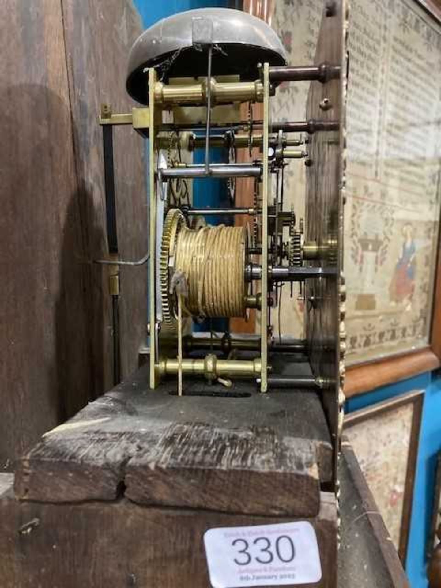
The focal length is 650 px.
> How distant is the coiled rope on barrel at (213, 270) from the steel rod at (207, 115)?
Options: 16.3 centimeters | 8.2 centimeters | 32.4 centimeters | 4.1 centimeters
8.2 centimeters
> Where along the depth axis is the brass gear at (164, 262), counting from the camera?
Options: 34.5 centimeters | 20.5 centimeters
34.5 centimeters
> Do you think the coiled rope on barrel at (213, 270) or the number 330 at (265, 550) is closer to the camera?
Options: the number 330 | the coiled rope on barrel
the number 330
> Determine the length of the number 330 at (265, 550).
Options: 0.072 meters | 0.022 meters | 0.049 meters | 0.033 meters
0.022 meters
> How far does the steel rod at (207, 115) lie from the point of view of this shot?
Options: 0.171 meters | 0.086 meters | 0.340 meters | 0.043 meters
0.340 meters
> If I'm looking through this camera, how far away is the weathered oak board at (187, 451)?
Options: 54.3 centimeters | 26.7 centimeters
26.7 centimeters
